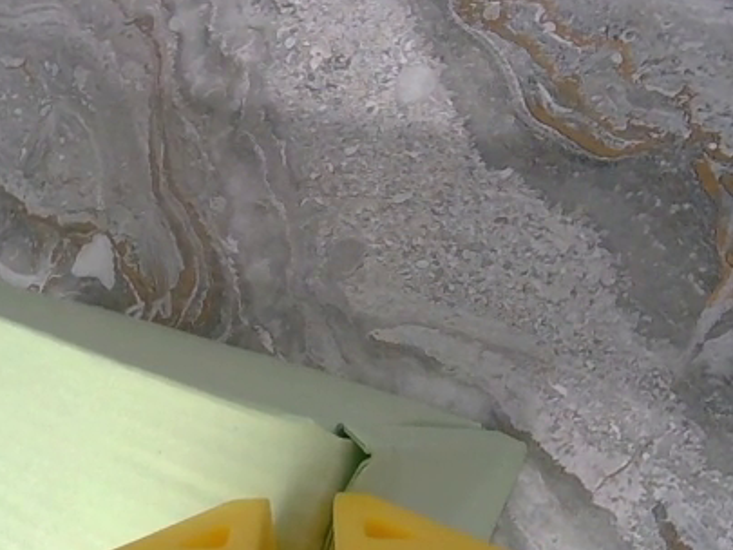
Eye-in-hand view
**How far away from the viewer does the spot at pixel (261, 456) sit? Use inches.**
About 3.7 inches

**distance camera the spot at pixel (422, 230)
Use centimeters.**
About 20.1 centimeters

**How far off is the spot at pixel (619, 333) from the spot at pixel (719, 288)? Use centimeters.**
About 2.4 centimeters

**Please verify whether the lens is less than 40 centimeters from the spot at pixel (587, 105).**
Yep

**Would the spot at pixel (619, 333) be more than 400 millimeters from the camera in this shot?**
Nope

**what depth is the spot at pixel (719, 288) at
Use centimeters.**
About 17.2 centimeters

